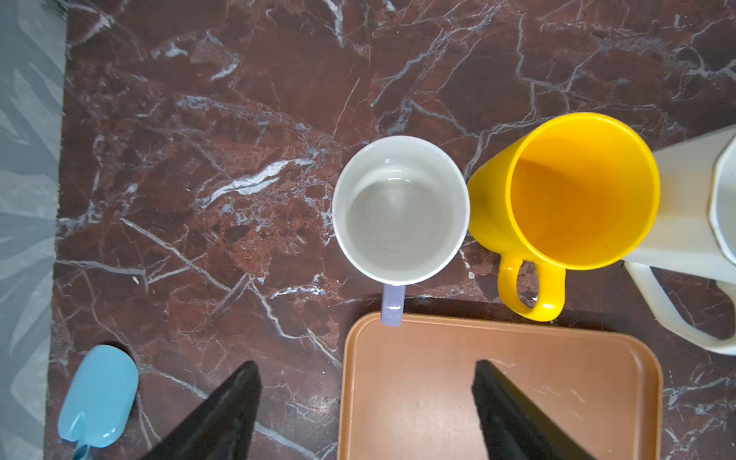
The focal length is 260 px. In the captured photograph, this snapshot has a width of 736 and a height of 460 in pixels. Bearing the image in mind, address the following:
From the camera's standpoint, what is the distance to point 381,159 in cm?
17.4

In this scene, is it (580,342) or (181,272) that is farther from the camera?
(181,272)

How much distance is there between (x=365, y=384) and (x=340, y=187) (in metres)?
0.182

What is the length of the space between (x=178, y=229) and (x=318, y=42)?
229 mm

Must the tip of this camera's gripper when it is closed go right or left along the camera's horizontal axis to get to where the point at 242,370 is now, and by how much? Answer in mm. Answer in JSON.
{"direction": "left", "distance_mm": 42}

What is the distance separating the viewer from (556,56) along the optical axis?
23.7 cm

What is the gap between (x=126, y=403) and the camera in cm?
26.5

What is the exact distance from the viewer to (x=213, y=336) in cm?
26.4

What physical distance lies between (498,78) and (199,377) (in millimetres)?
405

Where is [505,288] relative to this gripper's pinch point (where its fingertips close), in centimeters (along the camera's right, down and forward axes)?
(11.1, -0.7, 11.1)

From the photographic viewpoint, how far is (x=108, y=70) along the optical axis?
0.277m

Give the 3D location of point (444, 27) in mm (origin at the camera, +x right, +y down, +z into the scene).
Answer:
(75, -180, 246)

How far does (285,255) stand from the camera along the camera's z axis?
258 mm

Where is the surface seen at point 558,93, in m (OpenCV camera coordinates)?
(0.176, -0.116, 0.236)

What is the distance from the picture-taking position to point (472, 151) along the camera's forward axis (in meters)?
0.243

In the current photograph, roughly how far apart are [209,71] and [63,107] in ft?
0.561

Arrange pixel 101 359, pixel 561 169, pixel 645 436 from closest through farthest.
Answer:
pixel 561 169
pixel 645 436
pixel 101 359

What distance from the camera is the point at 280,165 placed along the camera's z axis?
260mm

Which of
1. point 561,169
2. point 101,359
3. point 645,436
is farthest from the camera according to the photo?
point 101,359

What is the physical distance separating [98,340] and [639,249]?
19.32 inches

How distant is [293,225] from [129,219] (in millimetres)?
180

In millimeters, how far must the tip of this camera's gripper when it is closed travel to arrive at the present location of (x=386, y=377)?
172

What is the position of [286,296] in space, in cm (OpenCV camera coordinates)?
(-8.0, 6.3, 25.8)

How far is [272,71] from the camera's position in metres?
0.261

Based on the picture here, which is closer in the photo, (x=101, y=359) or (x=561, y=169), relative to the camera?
(x=561, y=169)

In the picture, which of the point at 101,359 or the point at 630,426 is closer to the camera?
the point at 630,426

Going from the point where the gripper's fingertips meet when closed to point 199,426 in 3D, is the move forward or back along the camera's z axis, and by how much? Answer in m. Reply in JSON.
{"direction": "back", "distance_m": 0.030}
